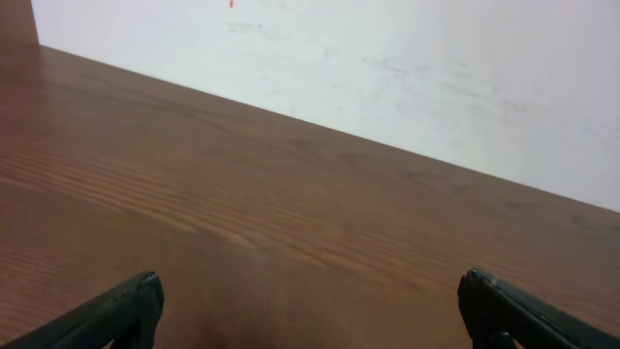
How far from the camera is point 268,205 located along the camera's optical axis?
0.380m

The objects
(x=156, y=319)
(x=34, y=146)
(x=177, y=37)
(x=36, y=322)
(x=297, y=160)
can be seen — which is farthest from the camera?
(x=177, y=37)

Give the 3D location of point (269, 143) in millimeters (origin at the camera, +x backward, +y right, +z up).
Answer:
(-506, -68, 51)

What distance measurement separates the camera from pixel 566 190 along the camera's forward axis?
63.4 cm

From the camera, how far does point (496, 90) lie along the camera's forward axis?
21.45 inches

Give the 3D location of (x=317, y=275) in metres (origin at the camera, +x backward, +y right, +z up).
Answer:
(-0.311, 0.005, -0.099)

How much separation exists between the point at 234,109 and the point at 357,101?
22.6 cm

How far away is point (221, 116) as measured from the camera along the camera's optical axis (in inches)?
21.19

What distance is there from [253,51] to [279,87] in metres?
0.075

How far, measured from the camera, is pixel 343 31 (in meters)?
0.519

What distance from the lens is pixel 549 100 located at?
1.790 feet

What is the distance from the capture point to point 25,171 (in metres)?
0.322

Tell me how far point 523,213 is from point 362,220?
325mm

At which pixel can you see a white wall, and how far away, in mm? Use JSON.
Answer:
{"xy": [387, 68], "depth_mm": 543}

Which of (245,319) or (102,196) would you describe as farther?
(102,196)

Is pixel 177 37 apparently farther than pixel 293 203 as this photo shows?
Yes

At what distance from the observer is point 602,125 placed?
0.561 m

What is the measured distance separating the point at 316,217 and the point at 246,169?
12.1cm
